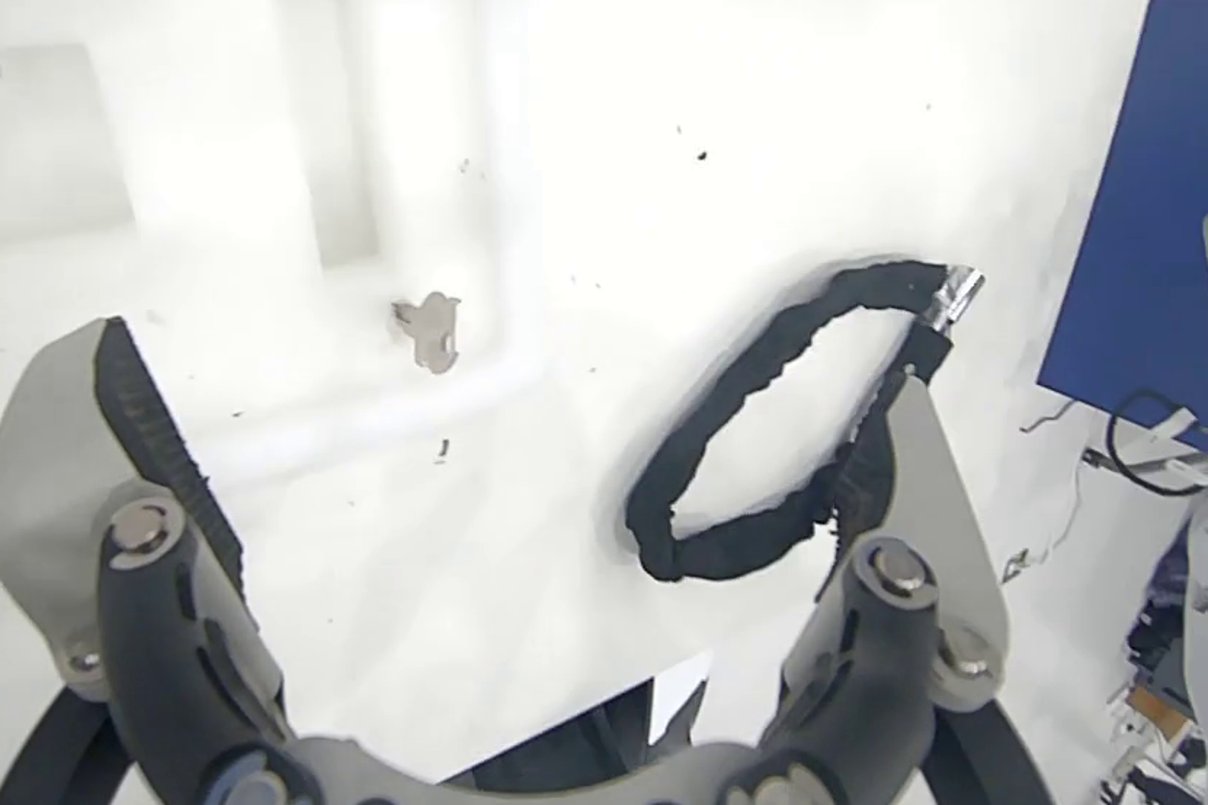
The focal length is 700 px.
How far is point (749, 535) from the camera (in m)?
0.403
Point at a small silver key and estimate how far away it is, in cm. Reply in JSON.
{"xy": [426, 326], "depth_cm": 26.5}
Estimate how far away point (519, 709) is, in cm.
38.6
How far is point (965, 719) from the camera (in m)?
0.078
